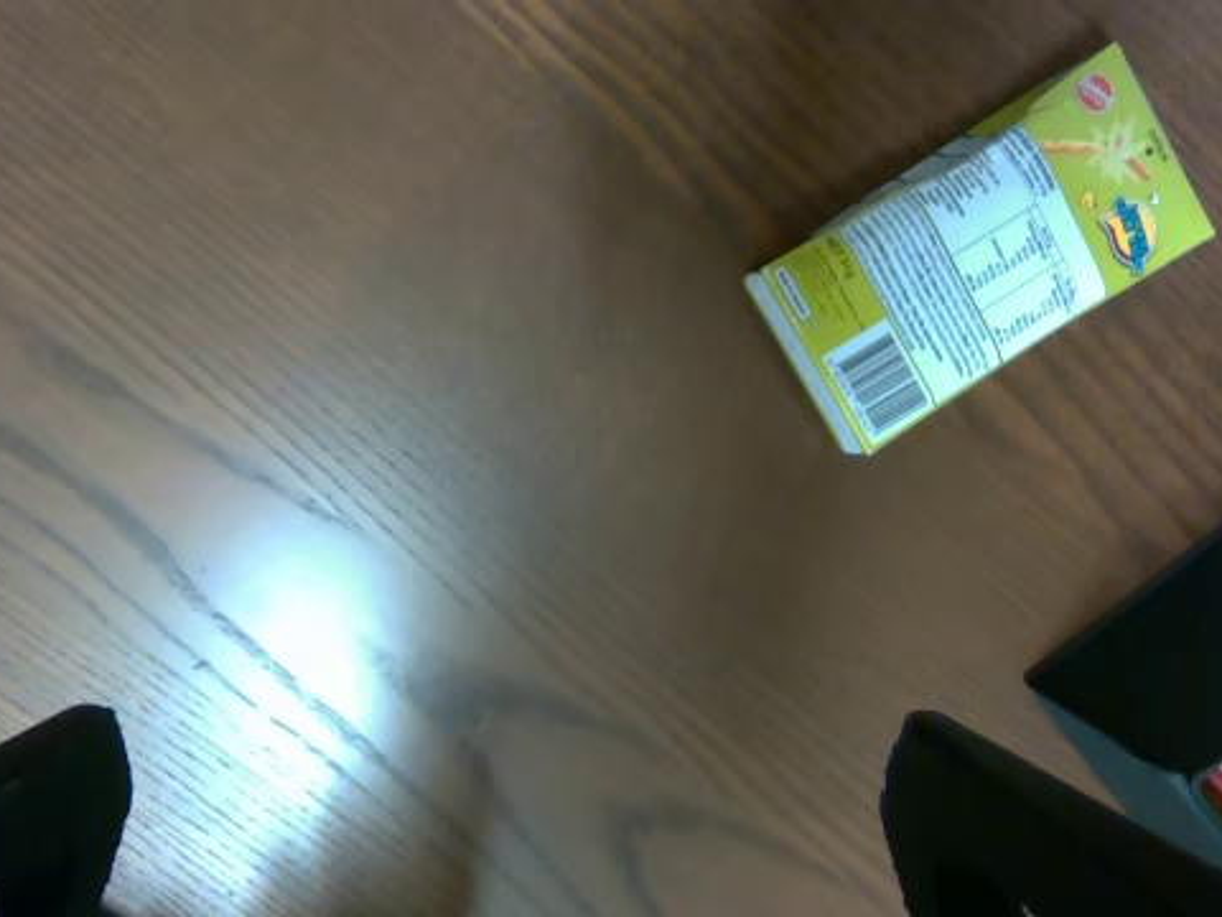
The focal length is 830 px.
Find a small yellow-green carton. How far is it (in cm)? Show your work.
Location: (978, 243)
Edges: (797, 372), (1164, 137)
Apparent span = sqrt((1164 - 797)^2 + (372 - 137)^2) = 436 px
Real span ≈ 15.1 cm
Depth = focal length * real span / apparent span = 830 * 15.1 / 436 = 28.7 cm
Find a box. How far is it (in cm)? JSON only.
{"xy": [1207, 638], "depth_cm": 30.2}
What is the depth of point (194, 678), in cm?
33.9
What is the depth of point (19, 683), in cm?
33.9
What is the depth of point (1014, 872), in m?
0.073
